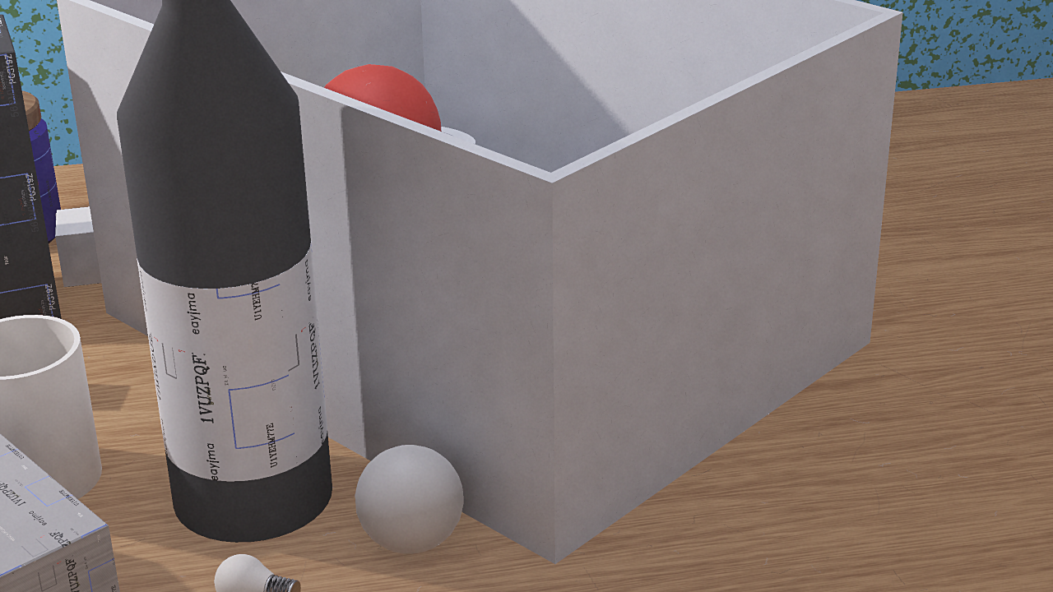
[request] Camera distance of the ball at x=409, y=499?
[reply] 85 centimeters
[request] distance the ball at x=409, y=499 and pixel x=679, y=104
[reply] 37 centimeters
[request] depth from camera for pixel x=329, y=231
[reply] 90 centimeters
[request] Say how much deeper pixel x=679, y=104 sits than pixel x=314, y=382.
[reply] 21 centimeters
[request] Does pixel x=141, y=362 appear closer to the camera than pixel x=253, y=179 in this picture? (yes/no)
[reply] no
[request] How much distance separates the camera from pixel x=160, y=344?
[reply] 85 centimeters
